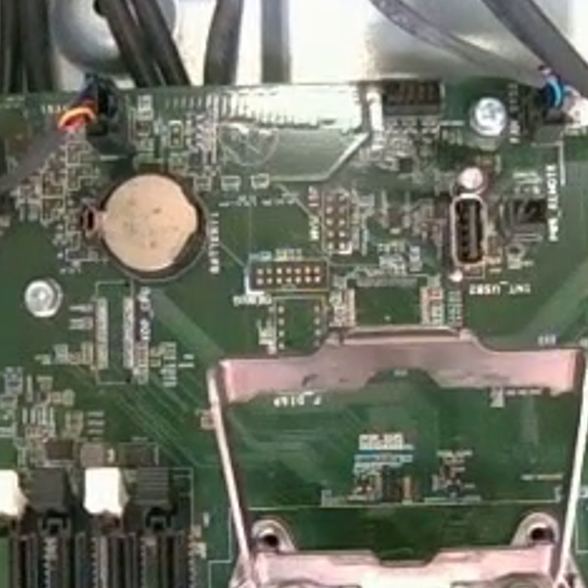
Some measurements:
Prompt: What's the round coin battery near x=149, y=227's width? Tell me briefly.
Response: Just about 0.022 m.

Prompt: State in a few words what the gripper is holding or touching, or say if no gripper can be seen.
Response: No gripper visible

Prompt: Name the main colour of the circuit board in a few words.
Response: Green

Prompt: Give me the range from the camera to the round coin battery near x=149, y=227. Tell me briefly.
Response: Looks like 0.203 m.

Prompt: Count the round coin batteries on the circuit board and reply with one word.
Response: One

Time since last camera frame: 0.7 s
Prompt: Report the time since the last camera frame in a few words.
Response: 0.7 s

